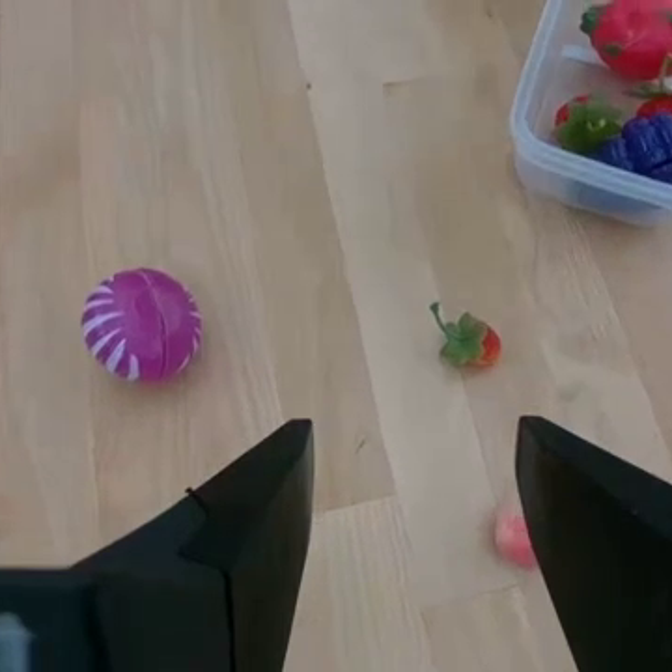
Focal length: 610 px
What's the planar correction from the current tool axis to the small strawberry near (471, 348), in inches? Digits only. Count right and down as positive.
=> 1.8, 2.2
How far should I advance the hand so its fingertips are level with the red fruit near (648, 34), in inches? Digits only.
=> 11.5
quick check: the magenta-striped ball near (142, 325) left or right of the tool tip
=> left
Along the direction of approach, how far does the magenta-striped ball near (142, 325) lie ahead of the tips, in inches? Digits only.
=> 6.4
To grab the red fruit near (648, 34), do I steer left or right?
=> right
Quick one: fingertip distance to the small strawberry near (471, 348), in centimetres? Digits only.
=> 20.2
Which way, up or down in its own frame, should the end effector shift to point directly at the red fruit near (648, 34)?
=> up
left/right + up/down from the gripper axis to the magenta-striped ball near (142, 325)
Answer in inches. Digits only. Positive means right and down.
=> -4.3, 1.4
